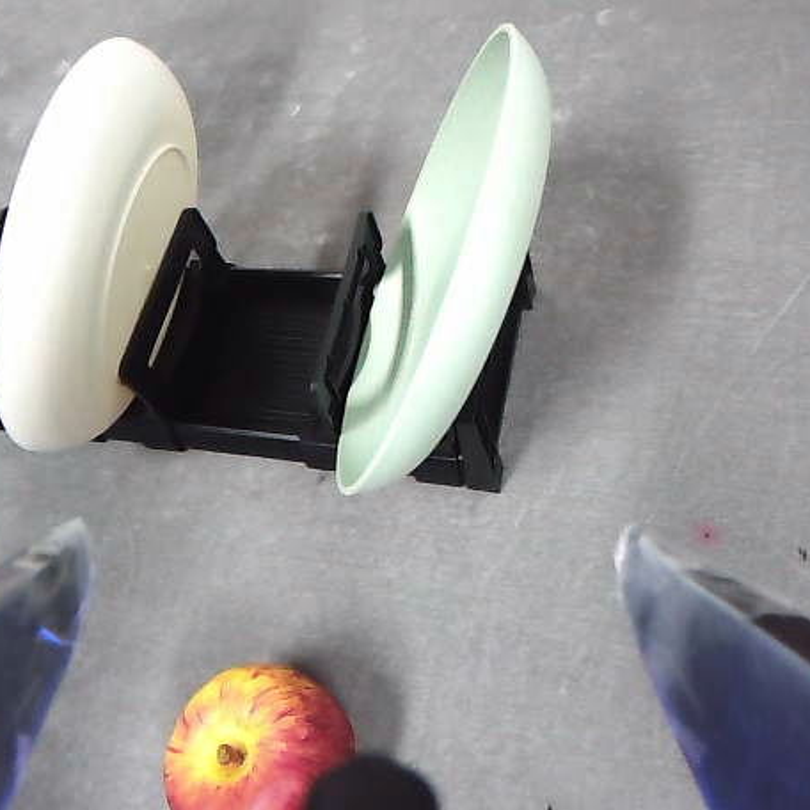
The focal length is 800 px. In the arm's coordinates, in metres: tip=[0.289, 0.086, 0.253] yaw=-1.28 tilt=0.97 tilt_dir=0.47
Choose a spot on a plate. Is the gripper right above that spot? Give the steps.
Plate: at (109, 167)
Where the gripper would land: (497, 771)
Gap right in the picture ~ -0.117 m
Gap up in the picture ~ 0.195 m
Picture right, in the arm's axes = (cos(yaw), sin(yaw)) = (cos(-1.28), sin(-1.28)) = (0.287, -0.958)
Picture up, in the arm's axes = (-sin(yaw), cos(yaw)) = (0.958, 0.287)
Move = gap right * picture right + gap up * picture up = -0.117 * (0.287, -0.958) + 0.195 * (0.958, 0.287) = (0.153, 0.168) m
New position = tip + move = (0.289, 0.086) + (0.153, 0.168) = (0.442, 0.254) m
Distance to move = sqrt(0.153**2 + 0.168**2) = 0.227 m
Lined up (within 0.02 m)? 0.227 >= 0.02, so no
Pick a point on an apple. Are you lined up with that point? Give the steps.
Apple: at (256, 736)
Where the gripper would land: (497, 771)
Gap right in the picture ~ -0.084 m
Gap up in the picture ~ 0.006 m
Picture right, in the arm's axes = (cos(yaw), sin(yaw)) = (cos(-1.28), sin(-1.28)) = (0.287, -0.958)
Picture up, in the arm's axes = (-sin(yaw), cos(yaw)) = (0.958, 0.287)
Move = gap right * picture right + gap up * picture up = -0.084 * (0.287, -0.958) + 0.006 * (0.958, 0.287) = (-0.018, 0.082) m
New position = tip + move = (0.289, 0.086) + (-0.018, 0.082) = (0.271, 0.168) m
Distance to move = sqrt((-0.018)**2 + 0.082**2) = 0.084 m
Lined up (within 0.02 m)? 0.084 >= 0.02, so no
